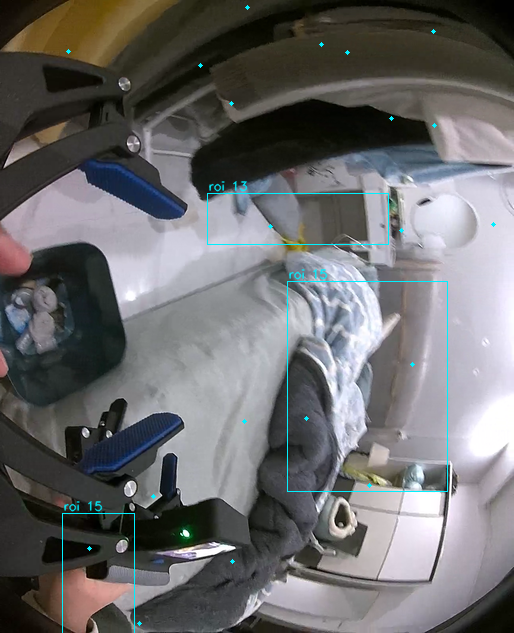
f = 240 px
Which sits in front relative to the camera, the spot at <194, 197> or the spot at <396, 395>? The spot at <194, 197>.
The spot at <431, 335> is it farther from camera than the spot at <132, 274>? Yes.
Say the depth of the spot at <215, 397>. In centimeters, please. 37.0 centimetres.
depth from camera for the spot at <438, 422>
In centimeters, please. 168.9 centimetres.
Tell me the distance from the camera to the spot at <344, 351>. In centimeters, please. 73.2 centimetres.
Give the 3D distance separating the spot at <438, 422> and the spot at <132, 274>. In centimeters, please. 269.3 centimetres.
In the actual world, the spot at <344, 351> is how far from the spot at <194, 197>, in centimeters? 77.7 centimetres.
